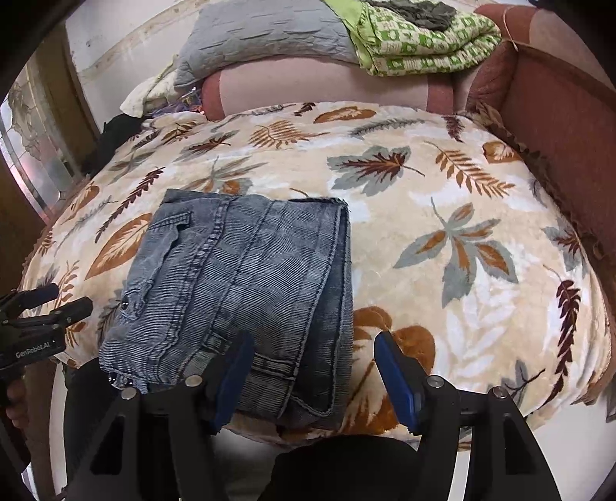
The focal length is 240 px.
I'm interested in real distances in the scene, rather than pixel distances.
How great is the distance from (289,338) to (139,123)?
99.1 cm

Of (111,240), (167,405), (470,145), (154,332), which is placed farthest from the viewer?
(470,145)

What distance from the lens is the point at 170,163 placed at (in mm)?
419

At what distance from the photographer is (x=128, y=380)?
0.404ft

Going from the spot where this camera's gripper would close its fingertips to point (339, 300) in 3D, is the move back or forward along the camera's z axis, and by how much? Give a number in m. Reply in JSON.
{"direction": "forward", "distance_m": 0.050}

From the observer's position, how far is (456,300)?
0.19 m

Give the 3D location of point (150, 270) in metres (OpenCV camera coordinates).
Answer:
(-0.161, -0.002, 0.195)

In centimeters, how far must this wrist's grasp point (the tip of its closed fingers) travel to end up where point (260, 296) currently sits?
5.7

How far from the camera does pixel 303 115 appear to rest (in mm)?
490

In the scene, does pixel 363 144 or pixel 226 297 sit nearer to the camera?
pixel 226 297

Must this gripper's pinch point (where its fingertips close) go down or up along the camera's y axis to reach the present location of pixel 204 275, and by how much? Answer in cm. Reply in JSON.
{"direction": "up", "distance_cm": 3.4}

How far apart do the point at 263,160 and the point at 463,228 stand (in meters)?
0.33

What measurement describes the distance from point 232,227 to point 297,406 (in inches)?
5.96

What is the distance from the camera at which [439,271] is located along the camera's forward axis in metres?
0.21

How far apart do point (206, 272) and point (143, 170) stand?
483mm

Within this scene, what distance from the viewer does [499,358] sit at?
6.11 inches

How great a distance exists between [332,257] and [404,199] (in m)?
0.16

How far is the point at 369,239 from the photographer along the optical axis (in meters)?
0.24

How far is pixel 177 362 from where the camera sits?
0.409ft

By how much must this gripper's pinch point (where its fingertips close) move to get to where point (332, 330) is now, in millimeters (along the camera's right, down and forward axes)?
(13, 6, 37)

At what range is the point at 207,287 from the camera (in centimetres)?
16.6

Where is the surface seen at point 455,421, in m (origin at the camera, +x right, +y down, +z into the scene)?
(0.043, 0.045, 0.051)

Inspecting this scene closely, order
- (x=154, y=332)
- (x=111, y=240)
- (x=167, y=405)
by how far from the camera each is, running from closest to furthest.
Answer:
(x=167, y=405) → (x=154, y=332) → (x=111, y=240)

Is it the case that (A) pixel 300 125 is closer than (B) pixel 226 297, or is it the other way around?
(B) pixel 226 297

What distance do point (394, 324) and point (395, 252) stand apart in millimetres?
79

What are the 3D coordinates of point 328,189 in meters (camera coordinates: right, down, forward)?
(0.022, -0.110, 0.303)

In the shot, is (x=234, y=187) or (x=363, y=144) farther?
(x=363, y=144)
